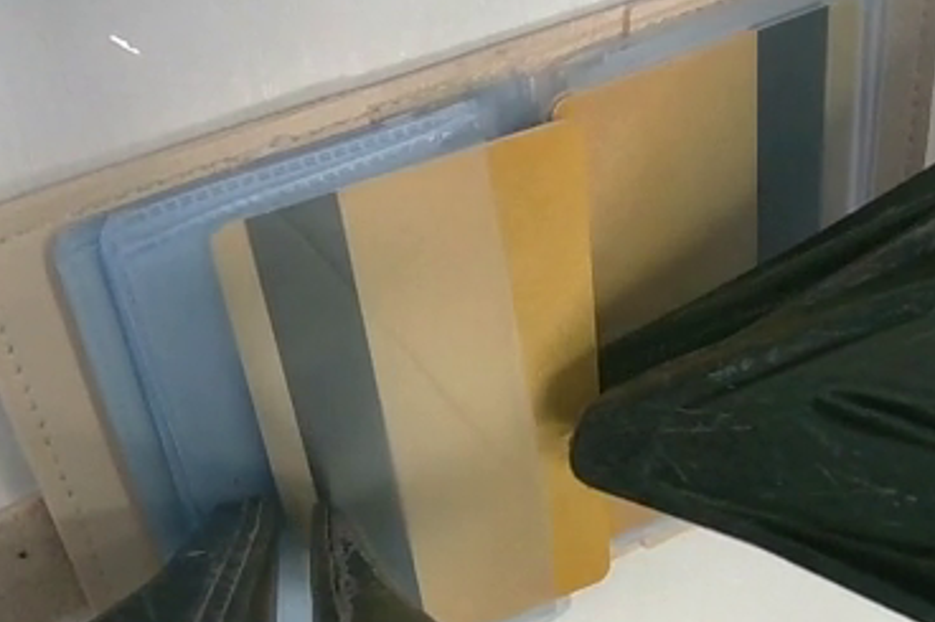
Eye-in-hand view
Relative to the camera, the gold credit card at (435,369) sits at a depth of 14.6 centimetres.
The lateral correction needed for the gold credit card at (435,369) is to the right.
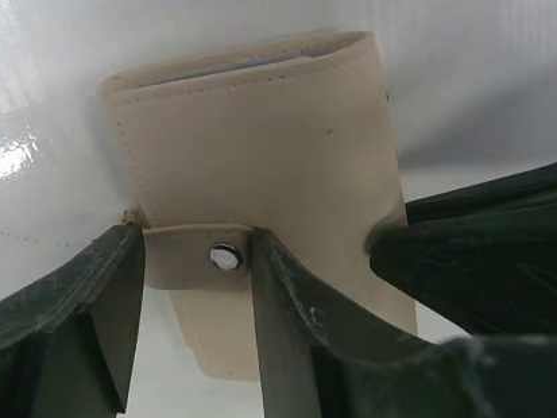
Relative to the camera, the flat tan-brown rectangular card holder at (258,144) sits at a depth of 13.4 centimetres.
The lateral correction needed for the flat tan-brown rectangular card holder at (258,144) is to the right.
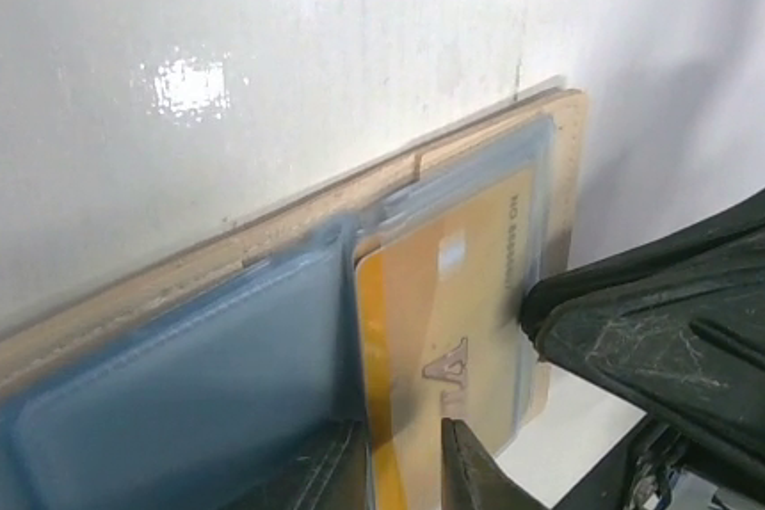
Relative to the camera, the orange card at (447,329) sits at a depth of 15.9 centimetres.
